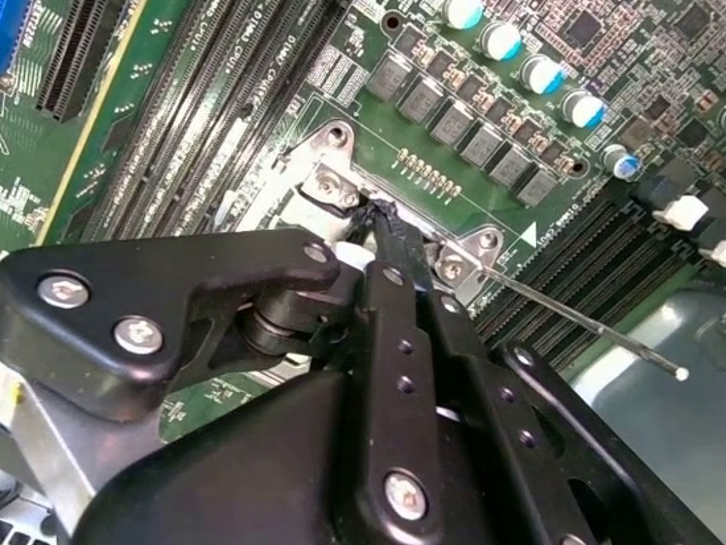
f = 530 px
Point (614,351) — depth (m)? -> 0.184 meters
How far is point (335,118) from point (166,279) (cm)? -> 7.9 centimeters
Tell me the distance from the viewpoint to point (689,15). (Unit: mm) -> 132 millimeters
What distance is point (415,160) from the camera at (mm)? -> 151 millimeters
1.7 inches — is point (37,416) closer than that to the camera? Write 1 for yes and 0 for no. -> 0
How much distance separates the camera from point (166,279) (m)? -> 0.084 meters
